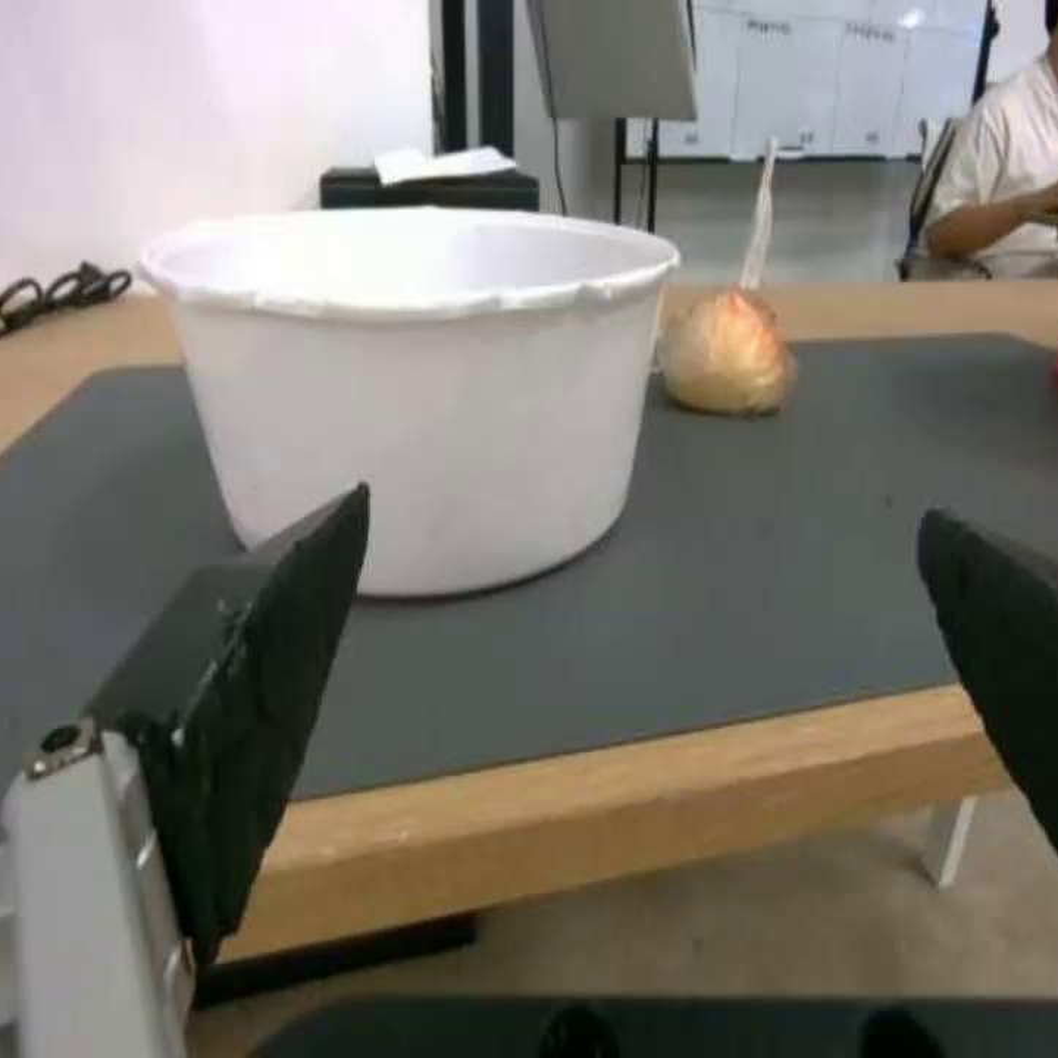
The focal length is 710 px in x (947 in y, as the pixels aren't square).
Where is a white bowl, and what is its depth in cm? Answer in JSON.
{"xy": [447, 357], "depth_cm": 24.7}
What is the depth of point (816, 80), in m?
2.884
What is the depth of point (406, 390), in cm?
24.9
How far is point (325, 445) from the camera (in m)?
0.257
